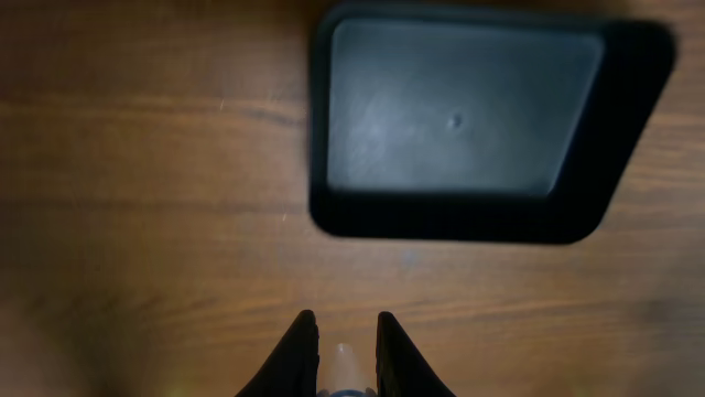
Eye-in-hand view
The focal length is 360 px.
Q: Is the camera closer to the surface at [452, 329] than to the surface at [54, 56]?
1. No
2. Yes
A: 1.
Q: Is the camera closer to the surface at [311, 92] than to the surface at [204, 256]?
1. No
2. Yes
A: 2.
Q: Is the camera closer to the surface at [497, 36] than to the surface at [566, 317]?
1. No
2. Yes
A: 2.
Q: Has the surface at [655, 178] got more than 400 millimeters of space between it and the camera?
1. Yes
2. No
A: 2.
